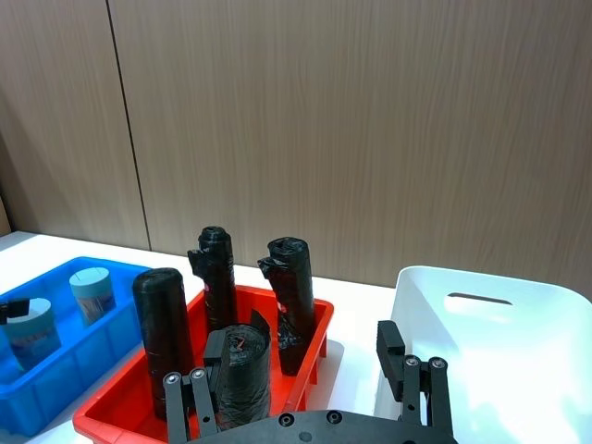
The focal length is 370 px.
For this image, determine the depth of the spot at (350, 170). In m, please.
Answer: 0.577 meters
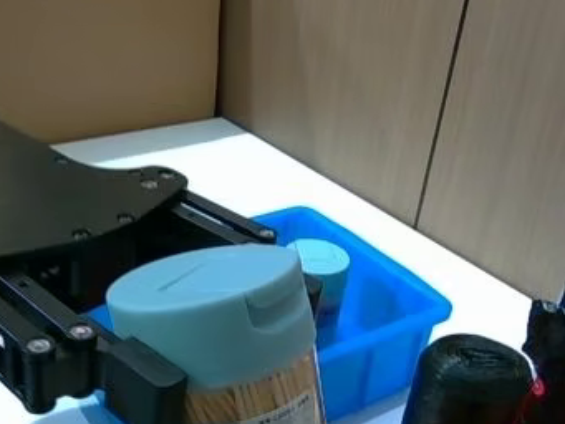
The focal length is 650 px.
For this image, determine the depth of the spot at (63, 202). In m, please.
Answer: 0.190 meters
